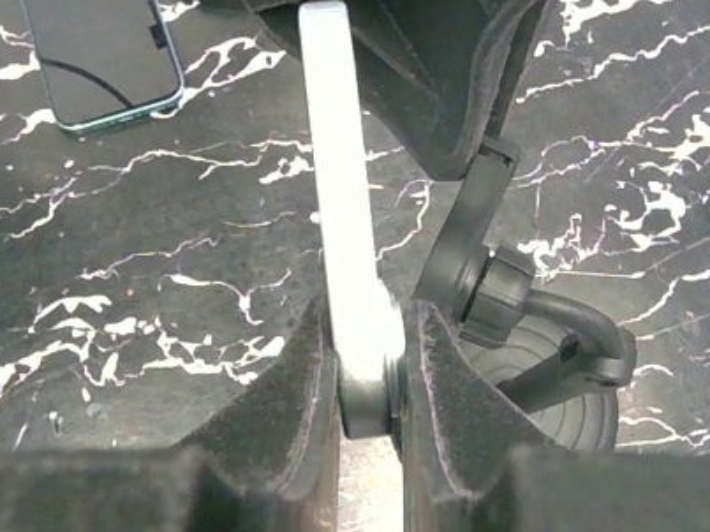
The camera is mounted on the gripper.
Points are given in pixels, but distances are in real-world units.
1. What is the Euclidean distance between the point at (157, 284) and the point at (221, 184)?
Roughly 6.2 centimeters in a straight line.
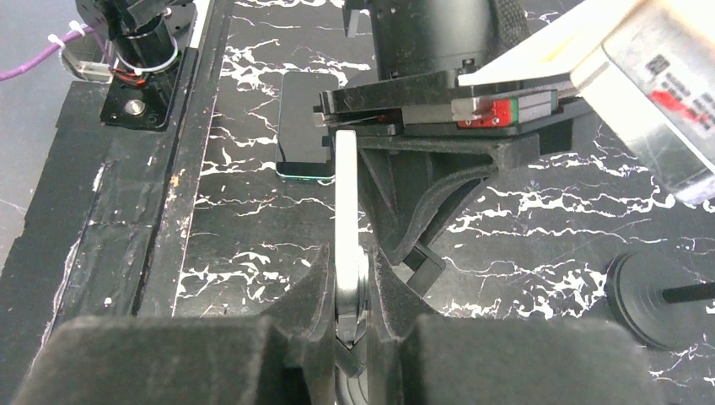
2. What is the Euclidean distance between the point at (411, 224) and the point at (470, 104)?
Roughly 7.9 centimeters in a straight line.
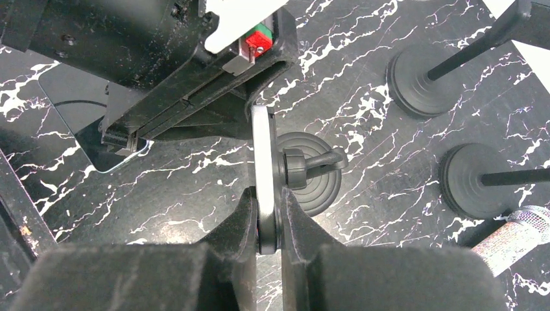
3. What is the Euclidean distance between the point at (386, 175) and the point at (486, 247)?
Roughly 15.2 centimeters in a straight line.
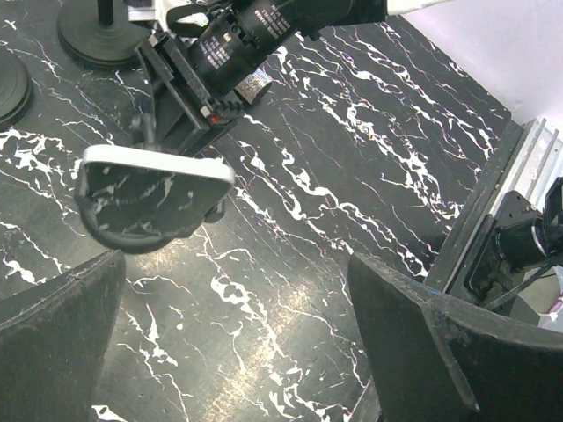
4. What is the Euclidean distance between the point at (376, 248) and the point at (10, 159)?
Roughly 42.3 centimeters in a straight line.
